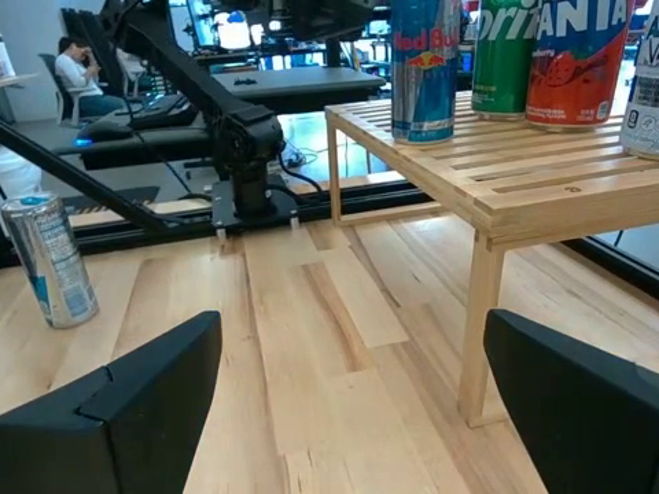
the spot at pixel 429,423 depth (from camera): 321 millimetres
the spot at pixel 128,169 camera distance: 1026 millimetres
closest between the spot at pixel 129,118 and the spot at pixel 564,203: the spot at pixel 564,203
camera-to-spot at pixel 98,376 distance: 70 millimetres
